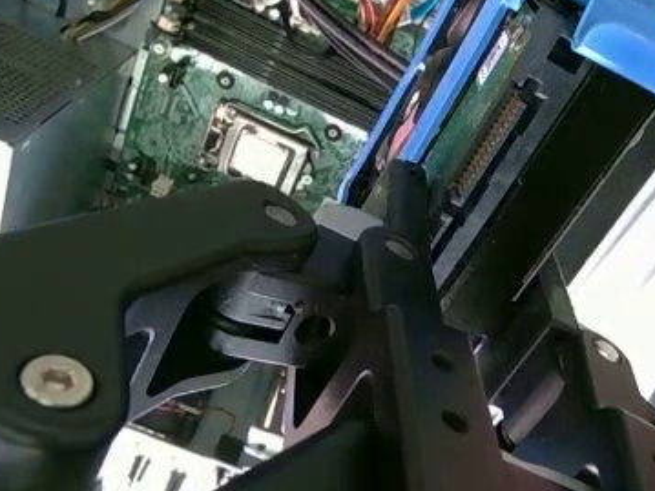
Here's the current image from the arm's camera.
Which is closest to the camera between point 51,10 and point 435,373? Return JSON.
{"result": "point 435,373"}

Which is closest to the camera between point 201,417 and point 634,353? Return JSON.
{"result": "point 201,417"}

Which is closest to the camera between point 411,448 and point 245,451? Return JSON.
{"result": "point 411,448"}

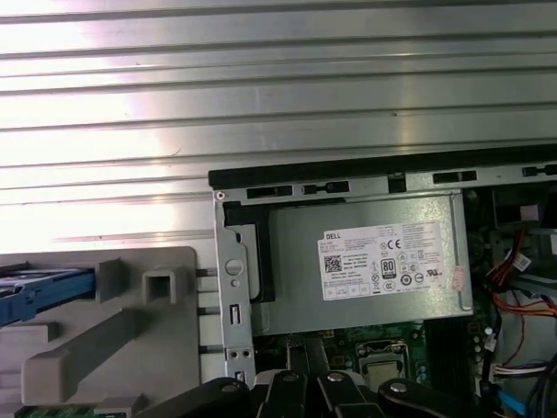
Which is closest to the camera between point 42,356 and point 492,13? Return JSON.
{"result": "point 42,356"}

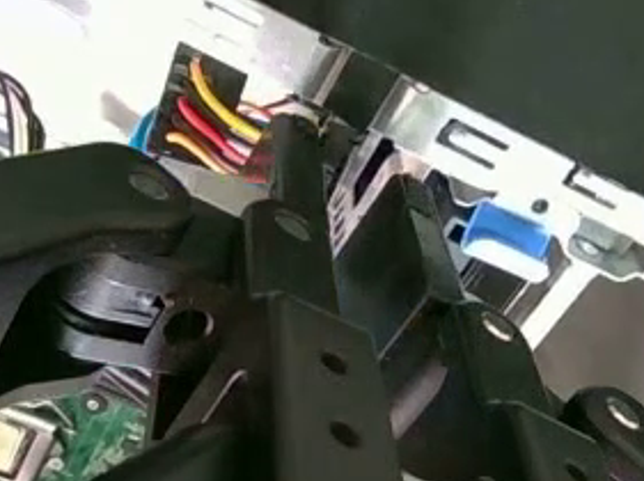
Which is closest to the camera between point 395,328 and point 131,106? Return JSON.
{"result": "point 395,328"}

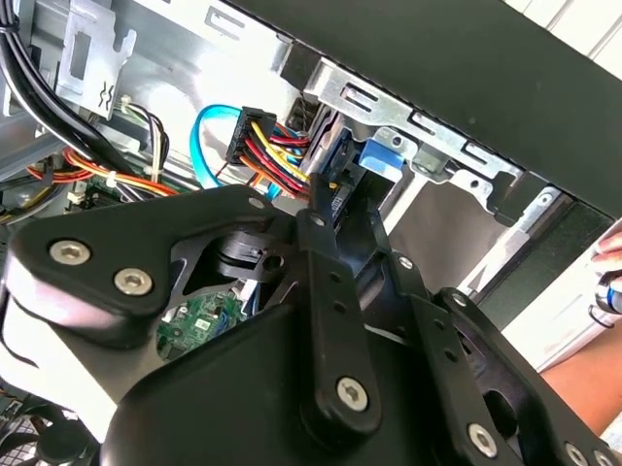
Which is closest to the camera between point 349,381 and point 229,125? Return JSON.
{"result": "point 349,381"}

